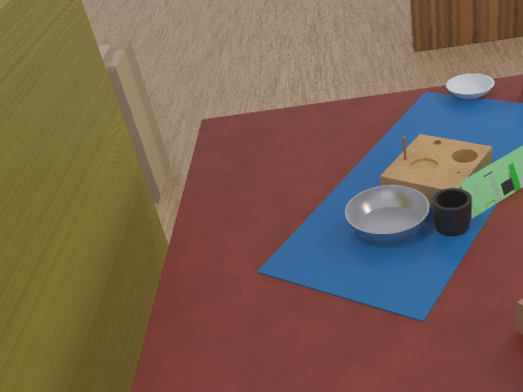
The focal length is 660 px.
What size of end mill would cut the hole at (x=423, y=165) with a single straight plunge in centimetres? Approximately 4 centimeters
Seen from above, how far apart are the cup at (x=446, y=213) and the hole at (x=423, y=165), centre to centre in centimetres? Approximately 10 centimeters
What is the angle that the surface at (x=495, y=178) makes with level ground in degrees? Approximately 68°
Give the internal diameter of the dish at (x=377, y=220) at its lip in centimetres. Approximately 10 centimeters
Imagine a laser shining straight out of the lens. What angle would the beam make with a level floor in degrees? Approximately 32°
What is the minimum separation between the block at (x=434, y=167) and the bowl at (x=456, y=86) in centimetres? Approximately 16 centimeters
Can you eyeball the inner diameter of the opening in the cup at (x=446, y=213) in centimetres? Approximately 4 centimeters
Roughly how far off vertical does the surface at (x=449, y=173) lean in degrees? Approximately 90°
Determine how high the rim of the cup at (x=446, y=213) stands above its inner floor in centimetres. Approximately 4 centimeters
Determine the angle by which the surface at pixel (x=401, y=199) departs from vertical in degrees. Approximately 28°
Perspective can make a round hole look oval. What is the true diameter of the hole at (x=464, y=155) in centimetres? Approximately 3 centimeters
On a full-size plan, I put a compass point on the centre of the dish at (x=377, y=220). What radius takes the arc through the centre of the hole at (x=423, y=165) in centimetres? Approximately 10 centimeters
